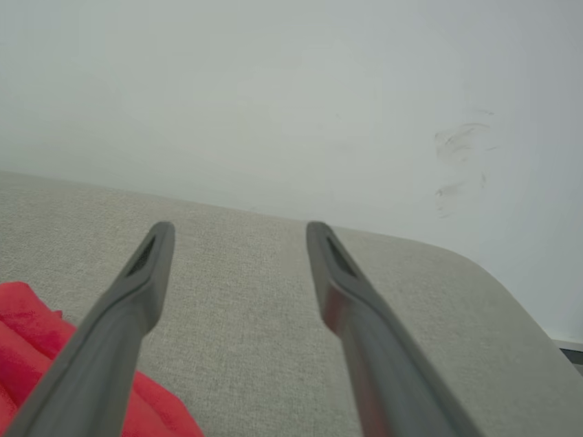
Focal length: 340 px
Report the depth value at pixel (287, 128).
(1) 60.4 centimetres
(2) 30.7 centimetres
1
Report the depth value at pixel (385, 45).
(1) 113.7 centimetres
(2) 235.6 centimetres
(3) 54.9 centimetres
3
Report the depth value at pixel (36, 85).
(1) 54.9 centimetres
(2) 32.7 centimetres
1
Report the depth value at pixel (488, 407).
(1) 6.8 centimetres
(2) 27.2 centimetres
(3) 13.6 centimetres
2
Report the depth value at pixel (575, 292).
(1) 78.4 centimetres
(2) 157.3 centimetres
1
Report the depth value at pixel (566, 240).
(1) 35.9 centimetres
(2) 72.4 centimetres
2
